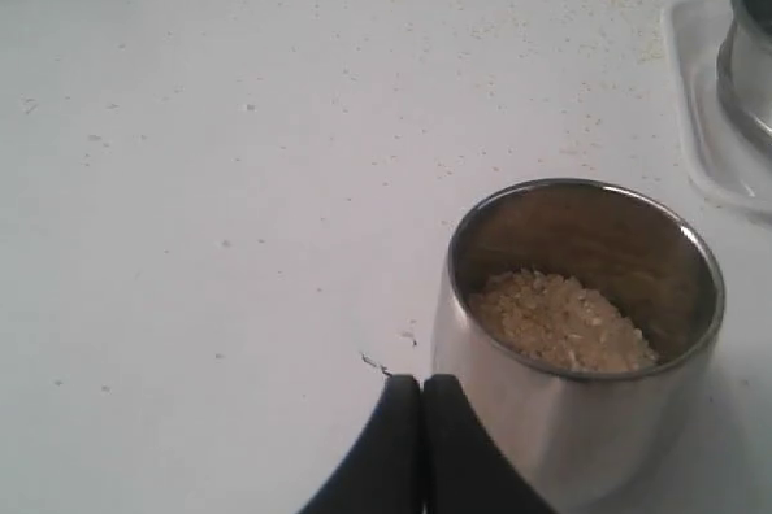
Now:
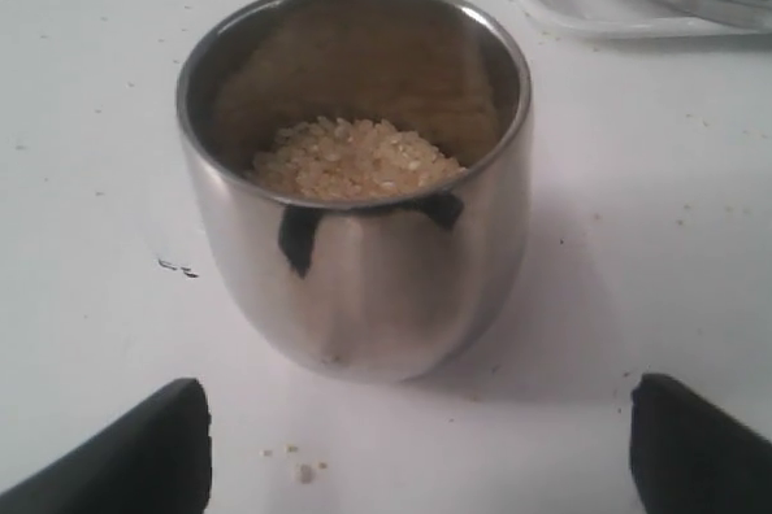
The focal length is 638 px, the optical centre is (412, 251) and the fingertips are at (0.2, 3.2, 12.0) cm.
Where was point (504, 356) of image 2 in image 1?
[650, 503]
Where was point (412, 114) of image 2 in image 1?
[595, 274]
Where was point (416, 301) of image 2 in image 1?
[592, 451]
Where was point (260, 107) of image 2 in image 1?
[480, 255]
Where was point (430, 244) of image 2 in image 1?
[616, 413]
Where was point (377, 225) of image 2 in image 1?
[577, 389]
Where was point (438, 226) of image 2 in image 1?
[627, 400]
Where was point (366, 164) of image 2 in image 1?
[558, 316]
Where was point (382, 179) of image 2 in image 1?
[570, 331]
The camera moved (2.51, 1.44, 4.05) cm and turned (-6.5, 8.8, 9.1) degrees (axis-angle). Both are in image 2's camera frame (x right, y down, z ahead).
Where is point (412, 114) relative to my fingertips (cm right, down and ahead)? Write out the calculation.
Match in image 1: (595, 274)
Lens distortion: small
Without the rotation = (595, 274) rotated by (6.5, -8.8, -9.1) degrees = (489, 181)
Parallax in x = 489 − 412 = 77 px
Pixels from centre = 489 − 412 = 77 px
Depth = (focal length × move right − pixels from centre × move ahead) ÷ parallax = (638 × 2.51 − 77 × 4.05) ÷ 77 = (1601.38 − 311.85) ÷ 77 = 1289.53 ÷ 77 = 16.7 cm
Right of the camera = (x − centre x) × depth ÷ focal length = (412 − 412) × 16.7 ÷ 638 = 0.0 cm
Down from the camera = (y − centre y) × depth ÷ focal length = (114 − 251) × 16.7 ÷ 638 = -3.6 cm
Offset = (right, down, depth) − fingertips = (0.0, -3.6, 16.7) − (0.2, 3.2, 12.0) = (-0.2, -6.8, 4.7) cm
If I closed now, would that point be between the fingertips? no
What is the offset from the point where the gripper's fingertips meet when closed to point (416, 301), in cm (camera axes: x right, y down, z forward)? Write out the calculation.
Match in image 1: (592, 451)
Lens distortion: small
Without the rotation = (592, 451) rotated by (6.5, -8.8, -9.1) degrees = (509, 348)
Parallax in x = 509 − 416 = 93 px
Pixels from centre = 509 − 412 = 97 px
Depth = (focal length × move right − pixels from centre × move ahead) ÷ parallax = (638 × 2.51 − 97 × 4.05) ÷ 93 = (1601.38 − 392.85) ÷ 93 = 1208.53 ÷ 93 = 13.0 cm
Right of the camera = (x − centre x) × depth ÷ focal length = (416 − 412) × 13.0 ÷ 638 = 0.1 cm
Down from the camera = (y − centre y) × depth ÷ focal length = (301 − 251) × 13.0 ÷ 638 = 1.0 cm
Offset = (right, down, depth) − fingertips = (0.1, 1.0, 13.0) − (0.2, 3.2, 12.0) = (-0.1, -2.2, 1.0) cm
If I closed now, would that point be between the fingertips? no
